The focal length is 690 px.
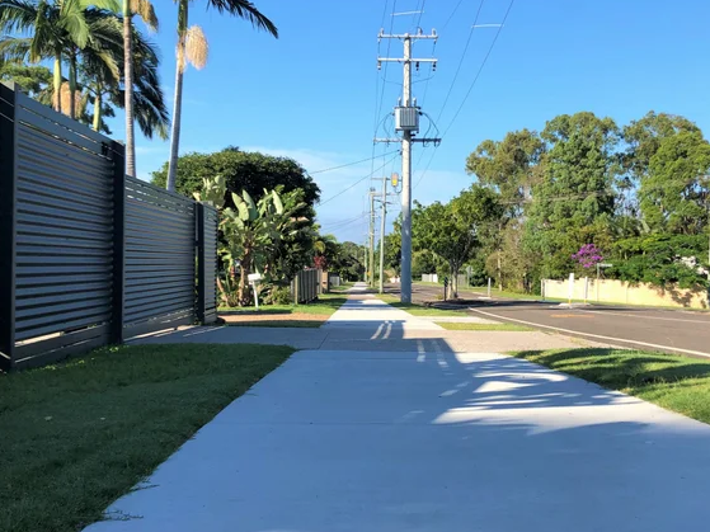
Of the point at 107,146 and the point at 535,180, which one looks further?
the point at 535,180

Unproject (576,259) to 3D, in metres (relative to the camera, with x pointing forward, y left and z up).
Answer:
(49.27, -16.09, 0.46)

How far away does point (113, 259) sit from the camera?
12.4 m

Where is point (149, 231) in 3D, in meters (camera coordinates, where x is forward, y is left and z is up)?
(14.62, 4.24, 0.71)

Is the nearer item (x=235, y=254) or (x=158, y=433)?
(x=158, y=433)

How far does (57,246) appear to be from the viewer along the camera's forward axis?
32.6ft

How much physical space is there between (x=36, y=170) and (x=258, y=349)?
15.2 ft

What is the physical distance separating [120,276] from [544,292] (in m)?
45.9

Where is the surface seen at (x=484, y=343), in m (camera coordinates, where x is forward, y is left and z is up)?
(14.14, -2.69, -1.60)

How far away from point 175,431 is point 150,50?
21.2 m

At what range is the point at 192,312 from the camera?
18.4 meters

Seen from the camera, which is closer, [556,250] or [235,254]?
[235,254]

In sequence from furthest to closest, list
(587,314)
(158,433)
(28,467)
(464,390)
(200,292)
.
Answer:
(587,314), (200,292), (464,390), (158,433), (28,467)

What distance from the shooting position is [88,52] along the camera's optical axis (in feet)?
73.2

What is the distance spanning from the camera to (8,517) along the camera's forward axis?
3.88m

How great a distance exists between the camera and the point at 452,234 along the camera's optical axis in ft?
124

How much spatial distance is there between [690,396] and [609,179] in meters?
55.4

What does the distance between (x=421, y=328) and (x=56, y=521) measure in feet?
47.6

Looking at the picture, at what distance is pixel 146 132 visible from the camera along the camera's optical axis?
29.3m

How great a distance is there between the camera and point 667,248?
138ft

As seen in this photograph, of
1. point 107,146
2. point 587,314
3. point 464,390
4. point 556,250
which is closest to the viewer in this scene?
point 464,390

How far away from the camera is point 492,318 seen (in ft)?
80.4

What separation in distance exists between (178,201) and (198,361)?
770 centimetres
